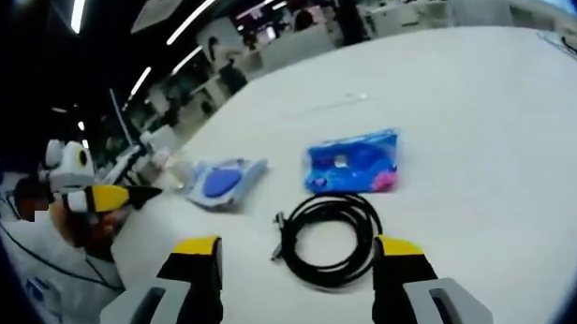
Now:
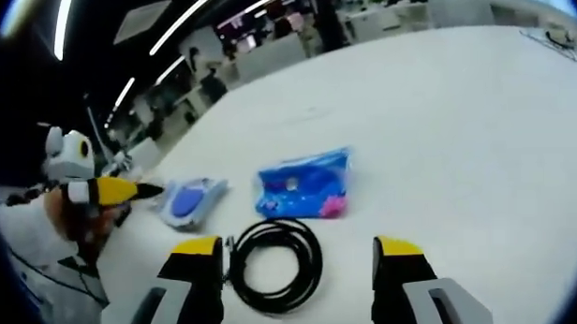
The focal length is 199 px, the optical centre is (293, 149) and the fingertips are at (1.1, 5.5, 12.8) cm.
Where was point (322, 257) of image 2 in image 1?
[379, 229]
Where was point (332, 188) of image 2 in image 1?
[382, 164]
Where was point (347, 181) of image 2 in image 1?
[397, 157]
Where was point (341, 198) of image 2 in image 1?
[392, 173]
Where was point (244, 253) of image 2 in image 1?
[295, 228]
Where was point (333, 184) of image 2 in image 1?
[384, 160]
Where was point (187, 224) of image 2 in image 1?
[225, 202]
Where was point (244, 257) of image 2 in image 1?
[294, 232]
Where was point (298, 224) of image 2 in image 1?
[356, 197]
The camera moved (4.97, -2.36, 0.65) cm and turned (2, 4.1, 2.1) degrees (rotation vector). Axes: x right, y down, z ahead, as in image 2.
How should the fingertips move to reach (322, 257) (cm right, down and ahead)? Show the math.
Match in image 1: (379, 229)
Lens distortion: too large to triangulate
Depth ≈ 18.1 cm
Right of the camera ≈ 3.0 cm
Down from the camera ≈ 11.0 cm
Offset = (right, down, depth) - fingertips = (3.0, 11.0, 18.1) - (1.1, 5.5, 12.8) = (1.9, 5.5, 5.3) cm
Between the fingers? no
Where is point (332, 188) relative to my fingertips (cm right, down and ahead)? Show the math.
Match in image 1: (382, 164)
Lens distortion: too large to triangulate
Depth ≈ 23.6 cm
Right of the camera ≈ 4.7 cm
Down from the camera ≈ 4.8 cm
Offset = (right, down, depth) - fingertips = (4.7, 4.8, 23.6) - (1.1, 5.5, 12.8) = (3.6, -0.7, 10.8) cm
Between the fingers? no
